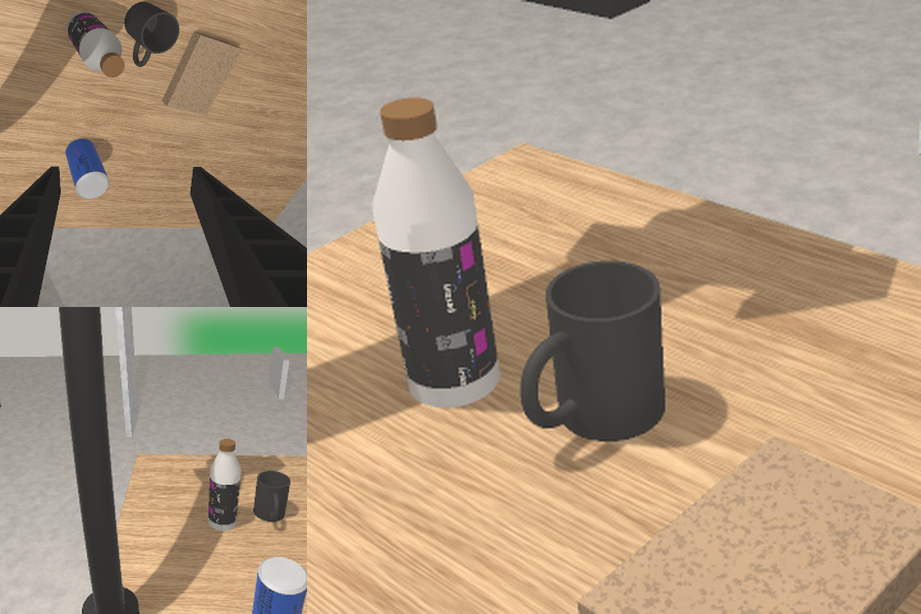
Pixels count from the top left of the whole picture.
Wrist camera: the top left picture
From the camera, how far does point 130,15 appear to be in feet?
1.781

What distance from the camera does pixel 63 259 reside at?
2.061 m

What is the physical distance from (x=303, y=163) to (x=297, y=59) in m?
0.361

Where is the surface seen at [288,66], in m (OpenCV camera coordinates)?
(0.299, -0.200, 0.780)

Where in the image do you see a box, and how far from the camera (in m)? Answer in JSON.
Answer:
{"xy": [201, 73], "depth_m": 0.663}

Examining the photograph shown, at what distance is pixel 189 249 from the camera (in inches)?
99.35

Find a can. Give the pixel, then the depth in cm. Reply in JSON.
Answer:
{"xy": [87, 169], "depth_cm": 59.1}

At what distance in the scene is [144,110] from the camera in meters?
0.696

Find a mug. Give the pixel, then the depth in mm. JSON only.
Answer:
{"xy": [155, 31], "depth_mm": 588}

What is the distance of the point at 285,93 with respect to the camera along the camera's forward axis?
0.828m

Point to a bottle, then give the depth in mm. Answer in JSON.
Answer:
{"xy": [96, 43], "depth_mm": 419}

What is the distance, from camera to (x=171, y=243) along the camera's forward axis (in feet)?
7.860

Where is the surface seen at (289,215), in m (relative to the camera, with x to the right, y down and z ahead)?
(1.022, 0.472, 2.746)

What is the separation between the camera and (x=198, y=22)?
2.047 ft

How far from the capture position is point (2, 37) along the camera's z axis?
1.621 ft
